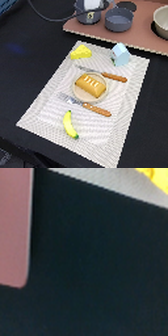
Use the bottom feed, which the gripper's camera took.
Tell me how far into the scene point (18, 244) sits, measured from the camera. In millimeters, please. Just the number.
221
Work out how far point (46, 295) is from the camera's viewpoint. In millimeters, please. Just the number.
287
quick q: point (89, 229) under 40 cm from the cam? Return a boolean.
true
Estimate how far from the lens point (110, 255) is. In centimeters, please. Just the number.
26.3
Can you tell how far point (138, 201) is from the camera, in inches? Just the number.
9.2
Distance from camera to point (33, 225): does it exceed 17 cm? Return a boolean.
true
